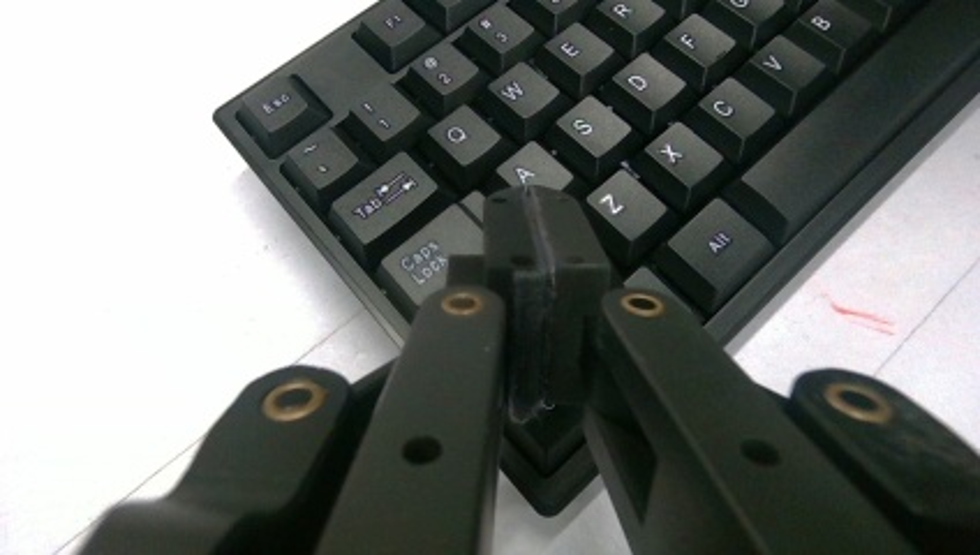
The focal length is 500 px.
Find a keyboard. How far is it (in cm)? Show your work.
Position in the image: (722, 119)
Edges: (255, 172), (895, 172)
Size in pixels = 895 - 255 = 640 px
Real size ≈ 15.2 cm
Depth = focal length · real size / size in pixels = 500 · 15.2 / 640 = 11.9 cm
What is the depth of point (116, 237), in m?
0.14
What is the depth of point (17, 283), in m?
0.14
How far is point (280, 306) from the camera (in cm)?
12.8
